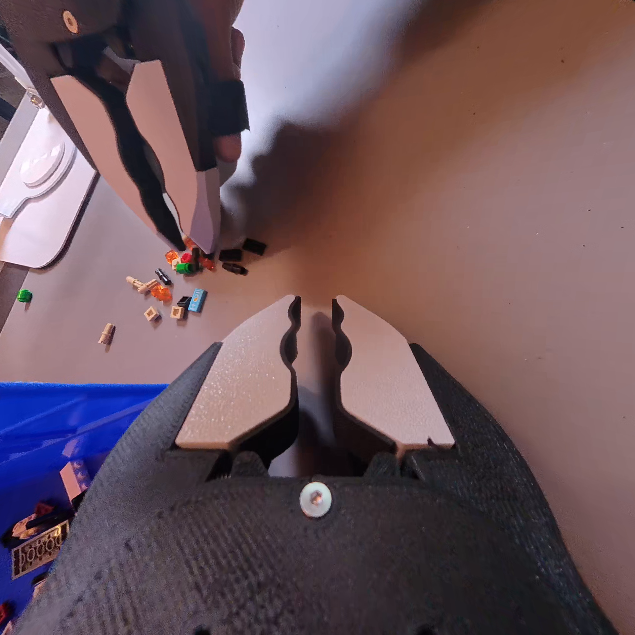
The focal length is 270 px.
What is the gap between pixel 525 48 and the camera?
0.153 m

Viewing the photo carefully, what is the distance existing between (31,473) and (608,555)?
307 mm

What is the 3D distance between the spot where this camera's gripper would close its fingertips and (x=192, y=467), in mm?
99

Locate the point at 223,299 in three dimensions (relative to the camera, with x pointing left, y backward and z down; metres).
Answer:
(0.063, -0.180, -0.012)

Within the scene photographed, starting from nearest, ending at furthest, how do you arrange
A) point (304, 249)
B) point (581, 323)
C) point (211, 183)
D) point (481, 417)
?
point (481, 417)
point (581, 323)
point (211, 183)
point (304, 249)

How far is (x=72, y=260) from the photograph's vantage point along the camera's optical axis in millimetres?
243

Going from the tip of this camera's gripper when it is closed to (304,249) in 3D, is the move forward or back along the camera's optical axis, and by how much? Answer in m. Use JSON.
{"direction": "forward", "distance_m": 0.025}

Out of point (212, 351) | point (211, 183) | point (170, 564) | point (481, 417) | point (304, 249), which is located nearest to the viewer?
point (170, 564)

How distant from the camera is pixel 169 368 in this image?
180 mm

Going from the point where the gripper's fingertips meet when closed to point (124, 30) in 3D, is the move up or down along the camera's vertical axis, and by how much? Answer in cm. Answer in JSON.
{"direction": "up", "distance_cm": 10.5}

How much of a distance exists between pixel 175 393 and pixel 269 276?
0.109 m

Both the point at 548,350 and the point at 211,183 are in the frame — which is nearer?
the point at 548,350

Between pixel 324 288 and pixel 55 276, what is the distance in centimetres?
26.1

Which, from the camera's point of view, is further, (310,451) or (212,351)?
(310,451)

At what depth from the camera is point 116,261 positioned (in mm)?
223

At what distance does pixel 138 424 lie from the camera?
6.7 centimetres

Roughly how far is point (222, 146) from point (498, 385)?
183 millimetres

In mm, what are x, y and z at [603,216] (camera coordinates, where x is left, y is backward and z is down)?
(-131, -122, -47)

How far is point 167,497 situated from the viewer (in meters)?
0.053

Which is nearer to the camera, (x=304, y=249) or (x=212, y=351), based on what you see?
(x=212, y=351)

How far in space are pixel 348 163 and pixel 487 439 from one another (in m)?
0.171

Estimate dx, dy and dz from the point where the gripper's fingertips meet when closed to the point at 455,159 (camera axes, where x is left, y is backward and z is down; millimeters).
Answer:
(-79, -7, -81)

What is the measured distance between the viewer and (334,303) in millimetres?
120

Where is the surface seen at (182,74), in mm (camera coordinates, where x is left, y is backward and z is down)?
(55, -108, -98)

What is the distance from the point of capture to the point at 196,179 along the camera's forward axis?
0.135m

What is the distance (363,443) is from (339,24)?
0.293 meters

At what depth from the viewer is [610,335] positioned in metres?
0.112
